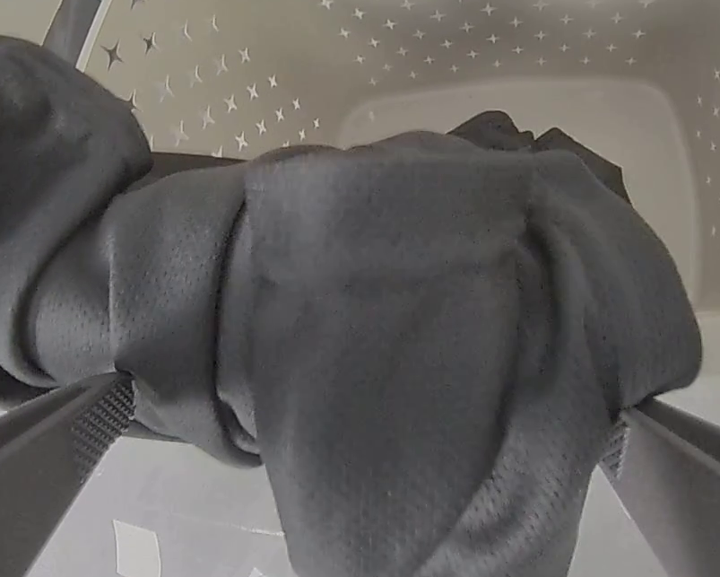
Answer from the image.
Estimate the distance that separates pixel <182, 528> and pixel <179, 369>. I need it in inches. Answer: 18.9 in
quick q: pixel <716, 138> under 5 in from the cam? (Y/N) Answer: N
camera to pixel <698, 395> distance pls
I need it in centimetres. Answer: 33.8 cm
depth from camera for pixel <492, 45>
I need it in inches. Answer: 13.9 in
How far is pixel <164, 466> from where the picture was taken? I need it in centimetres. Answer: 49.2 cm
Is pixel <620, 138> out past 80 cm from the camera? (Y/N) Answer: N
